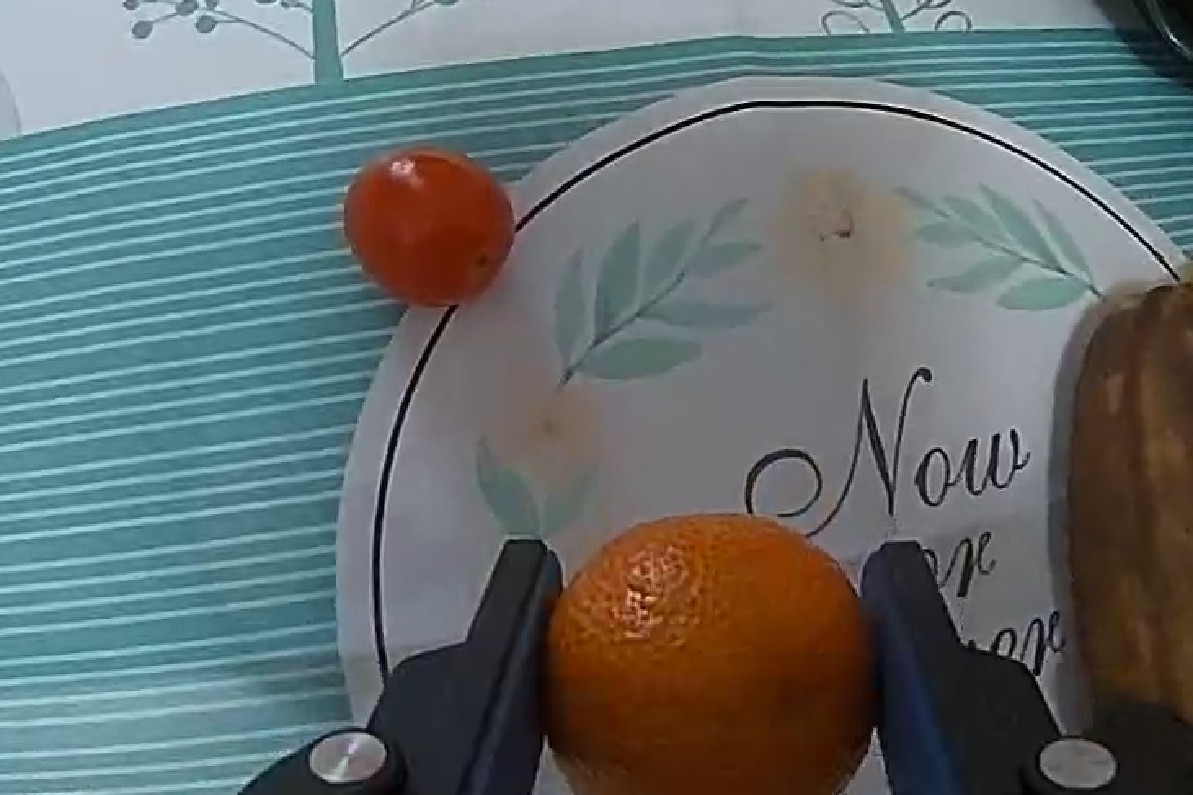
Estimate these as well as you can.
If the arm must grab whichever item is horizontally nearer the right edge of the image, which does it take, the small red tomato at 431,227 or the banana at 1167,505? the banana
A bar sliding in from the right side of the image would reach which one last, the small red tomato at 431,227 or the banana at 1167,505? the small red tomato
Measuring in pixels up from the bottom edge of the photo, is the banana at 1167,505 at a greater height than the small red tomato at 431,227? no
